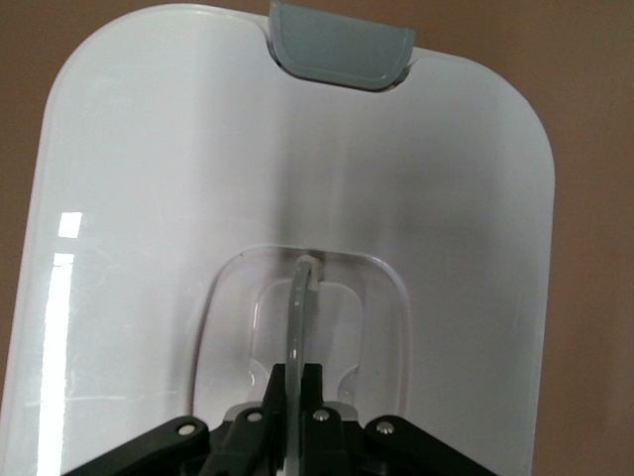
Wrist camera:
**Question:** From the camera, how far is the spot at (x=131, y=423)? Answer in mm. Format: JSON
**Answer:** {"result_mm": 169}

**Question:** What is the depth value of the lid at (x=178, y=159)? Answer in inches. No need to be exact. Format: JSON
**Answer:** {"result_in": 7}

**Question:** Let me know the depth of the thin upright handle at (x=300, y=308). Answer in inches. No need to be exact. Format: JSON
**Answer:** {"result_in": 7}

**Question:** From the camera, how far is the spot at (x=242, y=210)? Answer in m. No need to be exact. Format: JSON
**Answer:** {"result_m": 0.19}

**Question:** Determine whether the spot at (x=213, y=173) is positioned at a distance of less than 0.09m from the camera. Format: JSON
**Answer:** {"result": false}

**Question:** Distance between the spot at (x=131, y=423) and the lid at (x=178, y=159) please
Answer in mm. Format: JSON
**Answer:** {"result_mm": 122}

